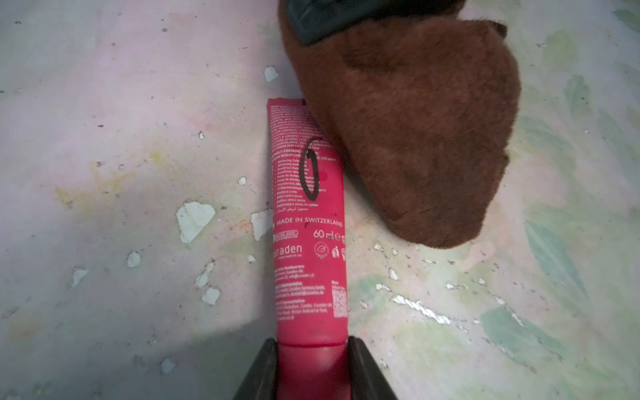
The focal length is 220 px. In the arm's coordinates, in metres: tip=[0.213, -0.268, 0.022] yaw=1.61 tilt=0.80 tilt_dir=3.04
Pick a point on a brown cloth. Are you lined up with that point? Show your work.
Brown cloth: pixel (415, 138)
Spot straight below the gripper: (313, 340)
Gap right in the image ≈ 0.041 m
Gap up in the image ≈ 0.077 m
Image right, in the arm's axes = (cos(yaw), sin(yaw)) = (cos(1.61), sin(1.61)) = (-0.039, 0.999)
Image up, in the arm's axes = (-sin(yaw), cos(yaw)) = (-0.999, -0.039)
Move = gap right × image right + gap up × image up = 0.041 × (-0.039, 0.999) + 0.077 × (-0.999, -0.039) = (-0.079, 0.038) m
New position = tip + move = (0.213, -0.268) + (-0.079, 0.038) = (0.134, -0.230) m
Length of the move = √((-0.079)² + 0.038²) = 0.088 m
Lined up (within 0.02 m)? 0.088 ≥ 0.02, so no
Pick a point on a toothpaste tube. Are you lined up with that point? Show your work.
Toothpaste tube: pixel (308, 242)
Spot straight below the gripper: (313, 340)
Gap right in the image ≈ -0.004 m
Gap up in the image ≈ 0.037 m
Image right, in the arm's axes = (cos(yaw), sin(yaw)) = (cos(1.61), sin(1.61)) = (-0.039, 0.999)
Image up, in the arm's axes = (-sin(yaw), cos(yaw)) = (-0.999, -0.039)
Move = gap right × image right + gap up × image up = -0.004 × (-0.039, 0.999) + 0.037 × (-0.999, -0.039) = (-0.037, -0.005) m
New position = tip + move = (0.213, -0.268) + (-0.037, -0.005) = (0.176, -0.273) m
Length of the move = √((-0.037)² + (-0.005)²) = 0.037 m
Lined up (within 0.02 m)? 0.037 ≥ 0.02, so no
